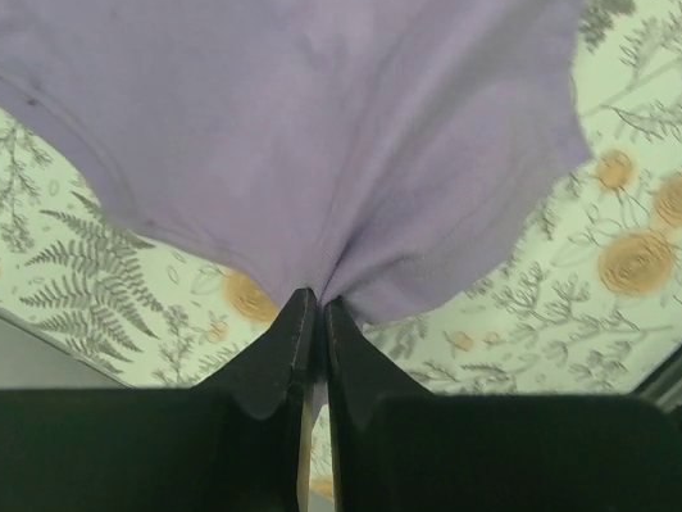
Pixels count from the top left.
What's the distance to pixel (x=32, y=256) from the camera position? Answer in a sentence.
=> Looking through the camera, pixel (x=32, y=256) is about 0.327 meters away.
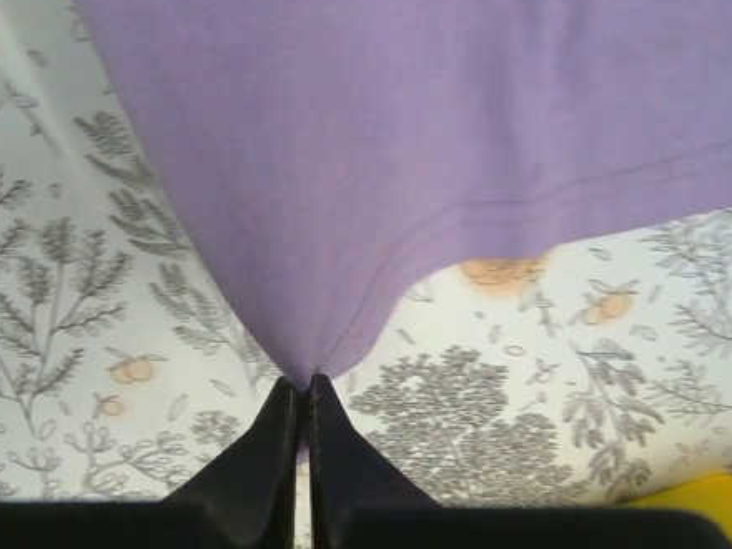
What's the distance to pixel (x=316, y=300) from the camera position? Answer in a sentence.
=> Looking through the camera, pixel (x=316, y=300) is about 0.209 meters away.
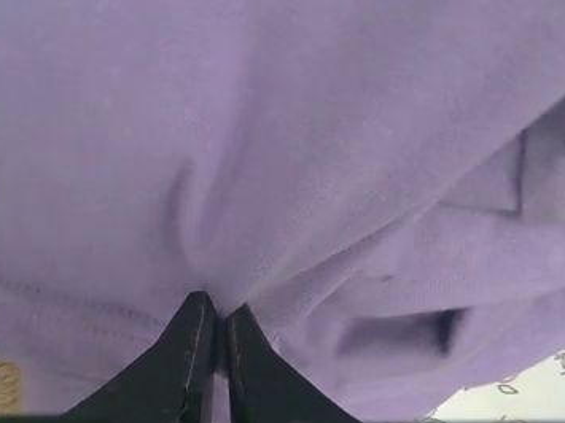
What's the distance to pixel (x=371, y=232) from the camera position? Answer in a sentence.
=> Looking through the camera, pixel (x=371, y=232) is about 0.158 meters away.
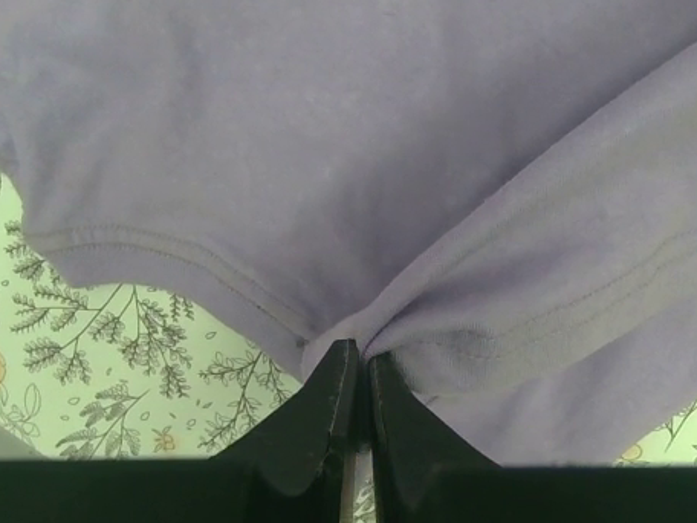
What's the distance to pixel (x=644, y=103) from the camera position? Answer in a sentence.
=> Looking through the camera, pixel (x=644, y=103) is about 0.181 meters away.
